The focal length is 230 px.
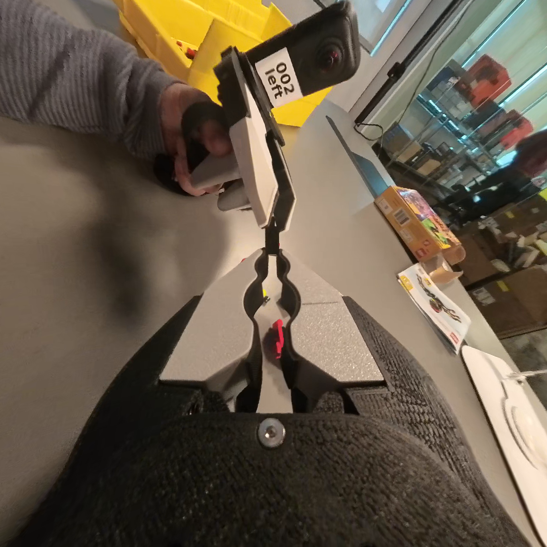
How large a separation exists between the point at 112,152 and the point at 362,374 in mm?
263

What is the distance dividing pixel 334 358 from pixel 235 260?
0.166m

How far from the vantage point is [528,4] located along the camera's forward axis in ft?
8.826

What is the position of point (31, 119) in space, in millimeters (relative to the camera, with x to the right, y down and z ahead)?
(-181, -116, 172)

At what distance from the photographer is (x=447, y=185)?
171.07 inches

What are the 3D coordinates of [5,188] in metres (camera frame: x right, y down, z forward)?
(-0.179, -0.057, 0.153)

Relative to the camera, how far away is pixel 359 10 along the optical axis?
2.330m

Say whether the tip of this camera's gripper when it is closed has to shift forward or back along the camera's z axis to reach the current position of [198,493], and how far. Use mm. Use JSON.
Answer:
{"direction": "back", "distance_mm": 111}

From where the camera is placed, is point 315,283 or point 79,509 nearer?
point 79,509

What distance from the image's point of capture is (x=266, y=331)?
0.200 m

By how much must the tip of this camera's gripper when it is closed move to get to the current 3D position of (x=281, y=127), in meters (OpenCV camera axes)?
(0.015, -0.262, 0.280)

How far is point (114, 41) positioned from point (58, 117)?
6.9 centimetres

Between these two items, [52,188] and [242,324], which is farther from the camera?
[52,188]

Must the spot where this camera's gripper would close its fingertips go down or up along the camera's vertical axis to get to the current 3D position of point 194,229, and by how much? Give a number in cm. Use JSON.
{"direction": "up", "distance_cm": 2.7}

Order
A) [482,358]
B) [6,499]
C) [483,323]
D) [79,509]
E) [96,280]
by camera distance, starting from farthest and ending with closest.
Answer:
[483,323] → [482,358] → [96,280] → [6,499] → [79,509]

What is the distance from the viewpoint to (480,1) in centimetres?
221.5

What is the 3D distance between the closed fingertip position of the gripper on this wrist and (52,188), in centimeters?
16.9

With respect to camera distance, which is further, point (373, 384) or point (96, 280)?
point (96, 280)

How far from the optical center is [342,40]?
0.556ft

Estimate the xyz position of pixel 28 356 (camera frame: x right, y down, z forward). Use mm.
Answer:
(-128, 44, 120)

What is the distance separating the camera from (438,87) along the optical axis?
276.8 cm

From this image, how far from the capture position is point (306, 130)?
0.493m

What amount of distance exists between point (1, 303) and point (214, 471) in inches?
6.29

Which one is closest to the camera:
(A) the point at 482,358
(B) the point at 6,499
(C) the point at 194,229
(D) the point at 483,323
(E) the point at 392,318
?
(B) the point at 6,499

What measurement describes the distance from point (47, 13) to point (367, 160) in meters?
0.629

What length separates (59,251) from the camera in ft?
0.495
